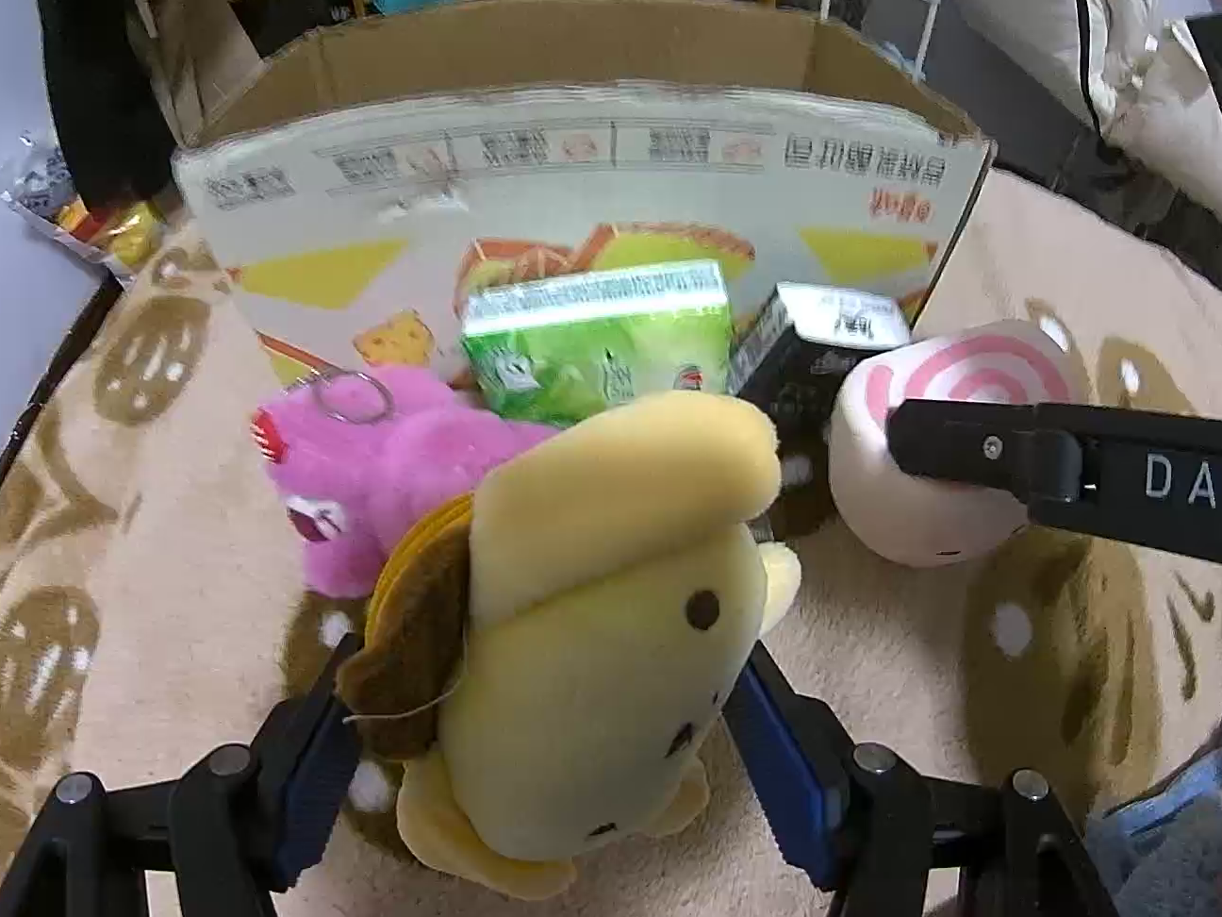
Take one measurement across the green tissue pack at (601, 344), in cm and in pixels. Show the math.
Actual size ≈ 7.2 cm
Edge pixels: (473, 366), (731, 322)
Size in the image = √((731 - 473)² + (366 - 322)²) = 262 px
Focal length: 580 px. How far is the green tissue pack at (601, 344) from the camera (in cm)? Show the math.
Distance = focal length · actual size / size in the image = 580 · 7.2 / 262 = 15.9 cm
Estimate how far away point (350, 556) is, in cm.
16.8
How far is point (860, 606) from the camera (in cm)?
17.6
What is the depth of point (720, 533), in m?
0.083
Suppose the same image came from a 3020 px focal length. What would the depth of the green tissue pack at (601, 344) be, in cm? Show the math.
Distance = focal length · actual size / size in the image = 3020 · 7.2 / 262 = 83.0 cm
